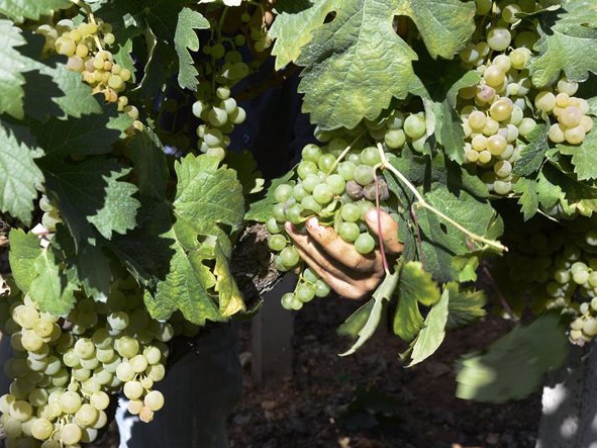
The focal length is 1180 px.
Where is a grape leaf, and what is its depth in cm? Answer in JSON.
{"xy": [197, 240], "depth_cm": 98.6}
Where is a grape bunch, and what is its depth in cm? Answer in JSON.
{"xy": [324, 200], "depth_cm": 96.4}
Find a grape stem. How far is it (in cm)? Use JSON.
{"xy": [432, 207], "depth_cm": 98.1}
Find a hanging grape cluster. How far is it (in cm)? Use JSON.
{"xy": [219, 95], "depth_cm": 101.9}
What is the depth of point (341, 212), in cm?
97.2
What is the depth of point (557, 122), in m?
0.989
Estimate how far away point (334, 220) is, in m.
0.984
